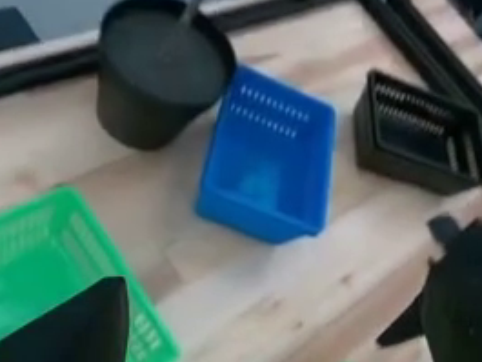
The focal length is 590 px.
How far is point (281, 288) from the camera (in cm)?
54.5
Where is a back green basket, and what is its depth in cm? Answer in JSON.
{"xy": [24, 259], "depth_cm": 45.6}
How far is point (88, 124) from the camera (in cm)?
54.3
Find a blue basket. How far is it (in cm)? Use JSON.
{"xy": [271, 148], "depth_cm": 62.3}
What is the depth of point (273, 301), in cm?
53.6
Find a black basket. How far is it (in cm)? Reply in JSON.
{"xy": [417, 131], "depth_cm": 70.7}
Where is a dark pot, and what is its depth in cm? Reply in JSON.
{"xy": [166, 60], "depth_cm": 50.7}
